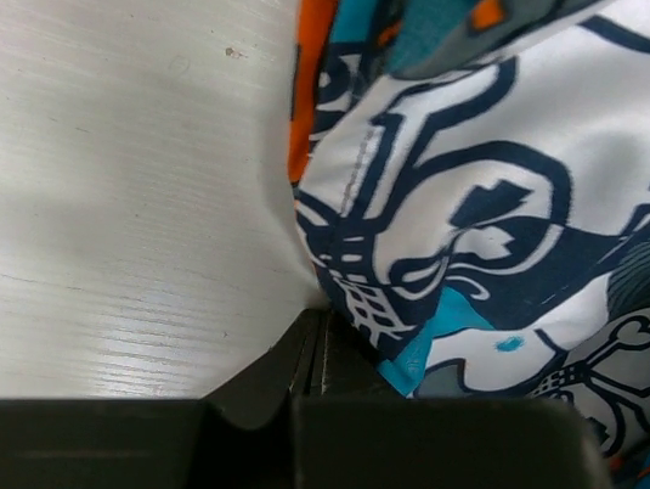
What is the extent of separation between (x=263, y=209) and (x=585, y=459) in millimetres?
95

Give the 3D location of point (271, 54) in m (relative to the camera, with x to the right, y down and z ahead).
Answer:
(-0.010, -0.036, 0.093)

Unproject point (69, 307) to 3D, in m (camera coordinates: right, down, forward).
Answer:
(-0.068, 0.017, 0.127)

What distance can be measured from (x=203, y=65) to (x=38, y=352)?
0.10 meters

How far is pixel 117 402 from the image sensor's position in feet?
0.11

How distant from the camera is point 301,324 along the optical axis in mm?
128

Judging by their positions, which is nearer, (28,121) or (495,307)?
(28,121)

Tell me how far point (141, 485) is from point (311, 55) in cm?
8.0

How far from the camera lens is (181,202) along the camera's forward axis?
11.2 centimetres

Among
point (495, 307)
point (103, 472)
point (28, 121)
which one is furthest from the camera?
point (495, 307)

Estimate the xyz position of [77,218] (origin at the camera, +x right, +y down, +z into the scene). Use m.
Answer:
(-0.056, -0.006, 0.110)

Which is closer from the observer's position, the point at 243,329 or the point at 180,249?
the point at 180,249

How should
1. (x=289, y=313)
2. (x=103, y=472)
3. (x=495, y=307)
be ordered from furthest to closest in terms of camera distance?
(x=289, y=313), (x=495, y=307), (x=103, y=472)

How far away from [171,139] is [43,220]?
3.7cm

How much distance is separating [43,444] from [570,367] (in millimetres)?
141

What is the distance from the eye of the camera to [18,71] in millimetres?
88

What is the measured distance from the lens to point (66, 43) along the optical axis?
8.6cm

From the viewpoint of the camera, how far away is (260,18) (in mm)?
88

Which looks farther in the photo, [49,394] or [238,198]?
[49,394]

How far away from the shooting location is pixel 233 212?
0.12m

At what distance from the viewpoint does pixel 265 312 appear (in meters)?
0.14

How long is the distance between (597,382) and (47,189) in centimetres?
15.0

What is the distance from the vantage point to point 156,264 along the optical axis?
0.402 feet
